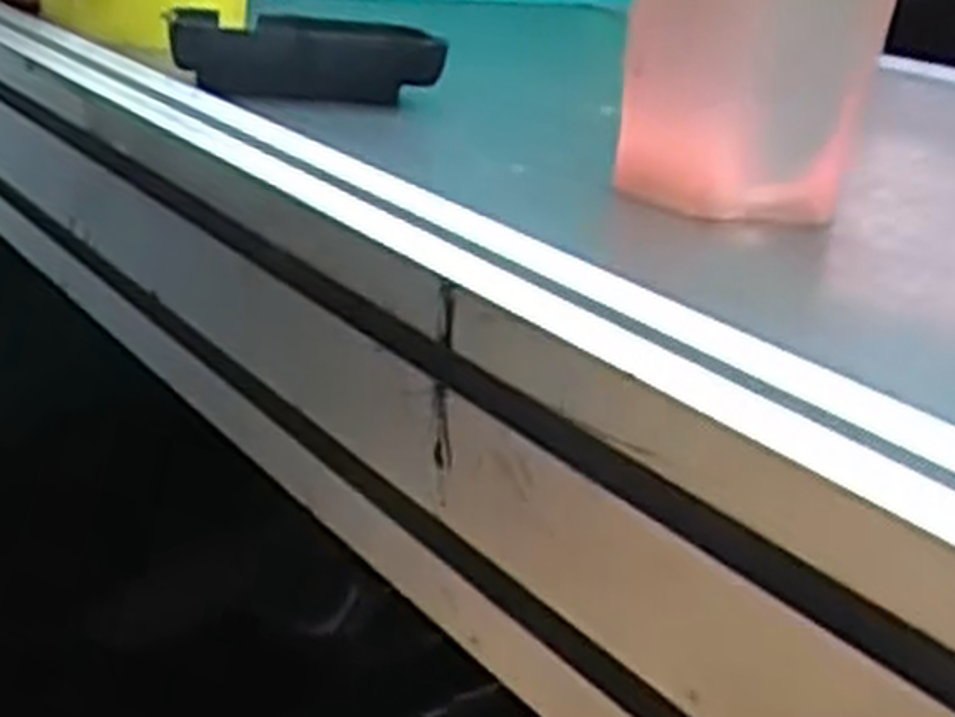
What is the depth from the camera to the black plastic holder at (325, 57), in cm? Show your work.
Edge pixels: (169, 49), (444, 68)
True size across the view: about 10.8 cm
Size in pixels = sqrt((444 - 169)^2 + (68 - 49)^2) = 276 px
Focal length: about 1280 px
Distance = focal length * true size / size in pixels = 1280 * 10.8 / 276 = 50.1 cm
